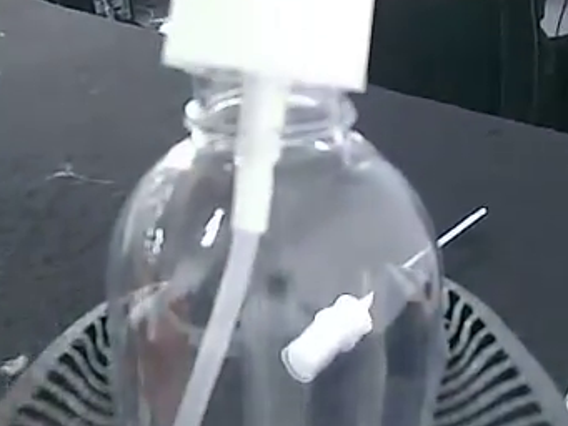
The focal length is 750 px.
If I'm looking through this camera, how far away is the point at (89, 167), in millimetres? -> Approximately 577 millimetres.
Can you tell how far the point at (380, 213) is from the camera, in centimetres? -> Approximately 12.0 centimetres.
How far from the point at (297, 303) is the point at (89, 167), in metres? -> Approximately 0.488 metres.
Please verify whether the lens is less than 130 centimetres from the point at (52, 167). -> Yes.
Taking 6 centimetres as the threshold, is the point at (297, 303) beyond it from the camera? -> Yes.
